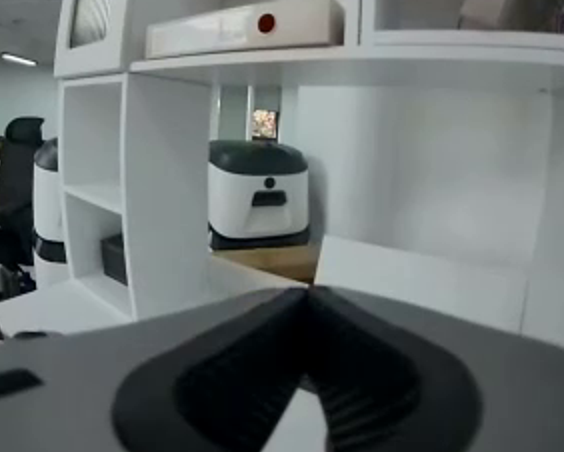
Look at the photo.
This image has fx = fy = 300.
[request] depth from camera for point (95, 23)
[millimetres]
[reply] 465 mm
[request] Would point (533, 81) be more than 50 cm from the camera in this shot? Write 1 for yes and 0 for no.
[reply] 0
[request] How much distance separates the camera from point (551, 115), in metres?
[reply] 0.362 m
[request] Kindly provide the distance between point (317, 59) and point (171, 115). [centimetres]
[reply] 37.2 cm
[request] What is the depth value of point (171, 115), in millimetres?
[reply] 559 mm
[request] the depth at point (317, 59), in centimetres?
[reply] 29.7 cm
